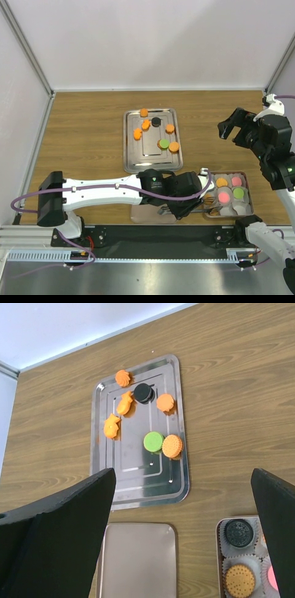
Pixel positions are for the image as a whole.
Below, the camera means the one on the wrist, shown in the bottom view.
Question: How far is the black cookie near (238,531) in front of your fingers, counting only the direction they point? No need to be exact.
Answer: Roughly 7 cm ahead of the tips.

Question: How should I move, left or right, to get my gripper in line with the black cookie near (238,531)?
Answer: For the black cookie near (238,531), it's right.

